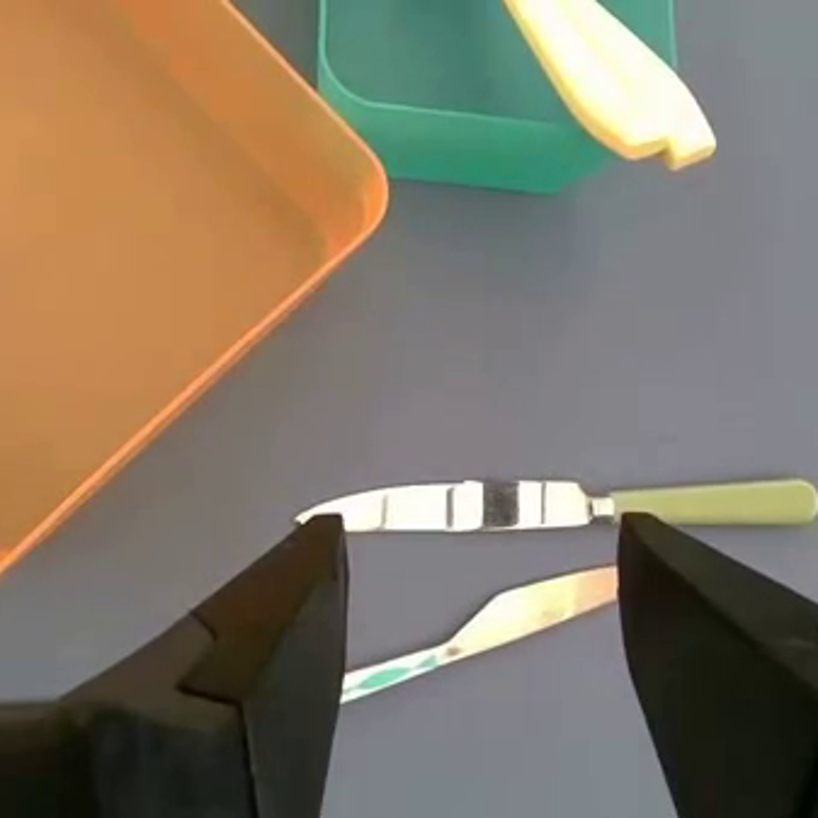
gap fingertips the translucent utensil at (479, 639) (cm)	20.8
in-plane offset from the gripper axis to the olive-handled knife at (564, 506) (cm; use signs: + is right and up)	5.6, -8.5
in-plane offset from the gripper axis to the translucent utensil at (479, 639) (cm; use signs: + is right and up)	2.0, -12.8
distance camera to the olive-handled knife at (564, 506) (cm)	32.1
